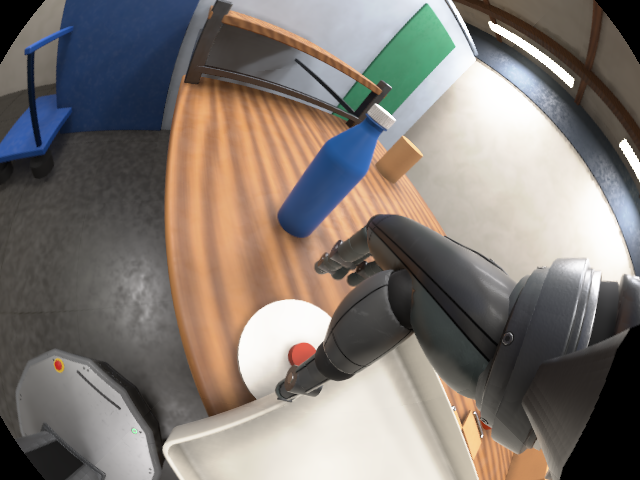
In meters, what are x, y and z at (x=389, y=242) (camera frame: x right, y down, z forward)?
(0.035, 0.001, 0.106)

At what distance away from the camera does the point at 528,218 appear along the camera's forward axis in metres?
1.782

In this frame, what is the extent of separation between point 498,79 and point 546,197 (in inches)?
66.84

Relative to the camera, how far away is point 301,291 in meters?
0.319

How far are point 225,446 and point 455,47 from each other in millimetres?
3040

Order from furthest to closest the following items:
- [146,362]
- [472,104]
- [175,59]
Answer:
1. [472,104]
2. [175,59]
3. [146,362]

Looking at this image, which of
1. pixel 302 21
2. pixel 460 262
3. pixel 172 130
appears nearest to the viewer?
pixel 460 262

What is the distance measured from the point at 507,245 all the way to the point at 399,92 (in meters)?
2.200

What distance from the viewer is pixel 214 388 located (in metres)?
0.182

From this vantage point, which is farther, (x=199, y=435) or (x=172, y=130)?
(x=172, y=130)

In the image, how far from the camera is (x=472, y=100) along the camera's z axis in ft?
6.831

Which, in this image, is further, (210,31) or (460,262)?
(210,31)

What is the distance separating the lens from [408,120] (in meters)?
2.335

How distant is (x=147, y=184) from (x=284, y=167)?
1.123 meters

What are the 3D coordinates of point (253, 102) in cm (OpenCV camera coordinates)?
(-21.2, -43.8, 58.4)

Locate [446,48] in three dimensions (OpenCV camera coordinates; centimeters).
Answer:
(130.4, -197.4, 137.8)

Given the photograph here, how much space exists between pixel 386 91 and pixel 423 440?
1.137 meters

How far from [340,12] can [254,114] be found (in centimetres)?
141.0

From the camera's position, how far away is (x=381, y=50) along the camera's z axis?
1.371m

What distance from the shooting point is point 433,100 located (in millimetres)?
2107

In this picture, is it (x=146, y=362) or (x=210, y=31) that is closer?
(x=210, y=31)

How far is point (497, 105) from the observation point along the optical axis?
5.998 feet

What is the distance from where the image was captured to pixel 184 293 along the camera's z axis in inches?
8.76
